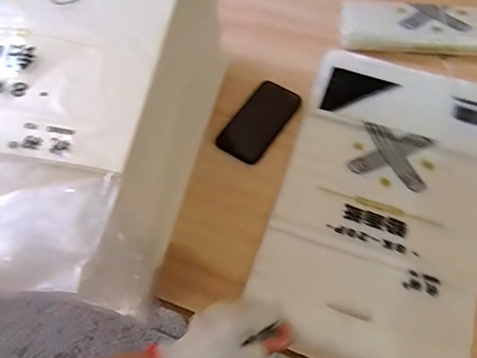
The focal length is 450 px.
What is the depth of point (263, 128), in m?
0.706
